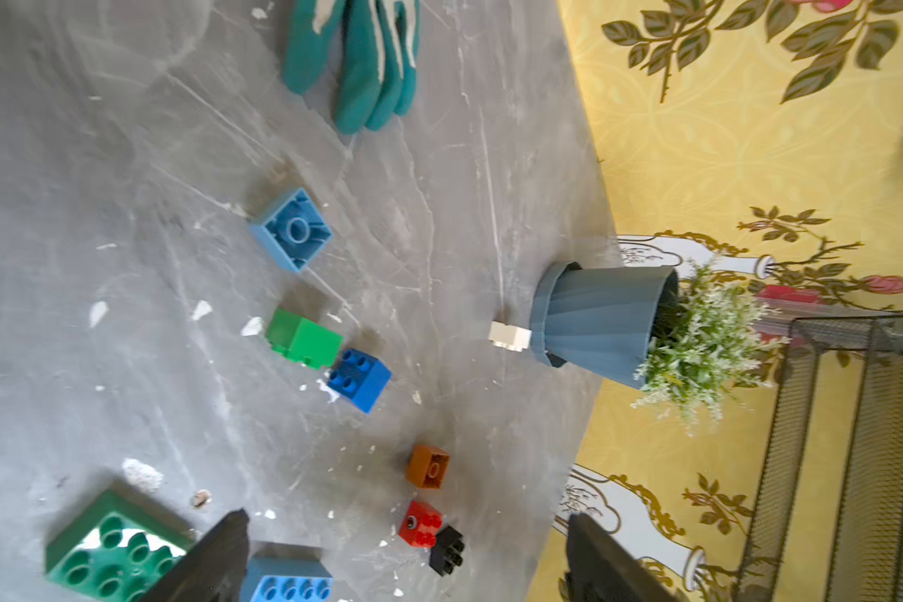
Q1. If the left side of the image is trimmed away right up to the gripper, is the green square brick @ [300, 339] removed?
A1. yes

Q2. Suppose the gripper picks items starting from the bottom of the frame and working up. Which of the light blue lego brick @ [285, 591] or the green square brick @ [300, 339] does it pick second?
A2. the green square brick

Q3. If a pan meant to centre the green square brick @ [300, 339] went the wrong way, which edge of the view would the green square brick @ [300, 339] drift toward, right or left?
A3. left

